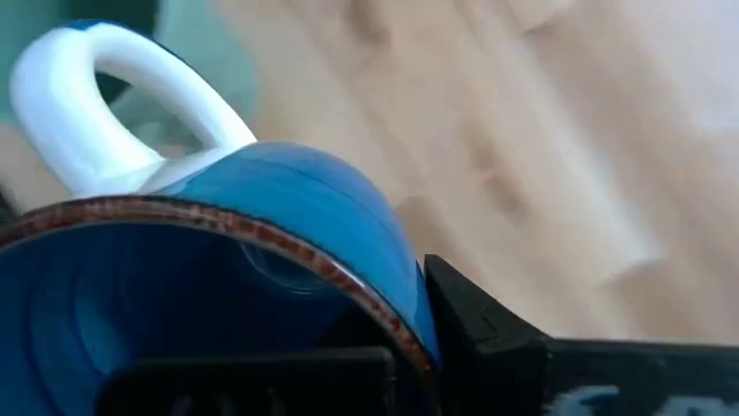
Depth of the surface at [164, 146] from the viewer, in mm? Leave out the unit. 237
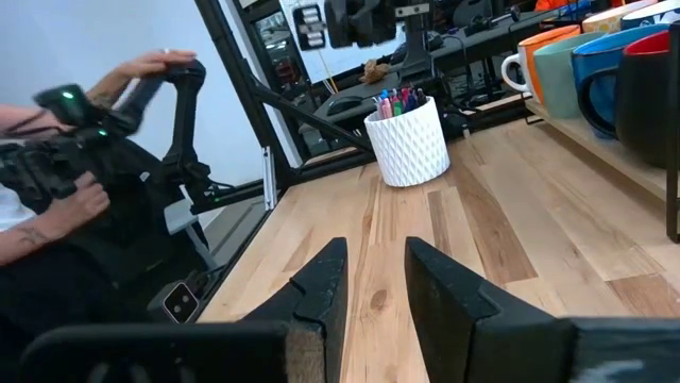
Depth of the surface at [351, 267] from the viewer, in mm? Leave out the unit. 434
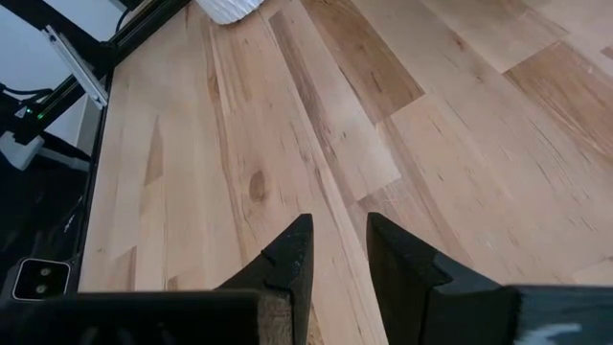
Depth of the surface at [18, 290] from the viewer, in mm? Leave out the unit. 298
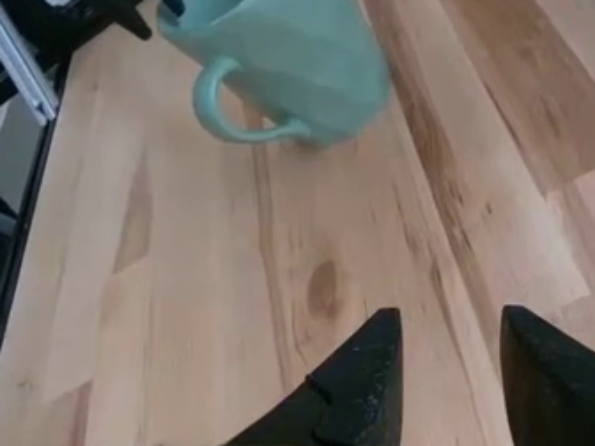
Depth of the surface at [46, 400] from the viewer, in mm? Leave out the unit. 363
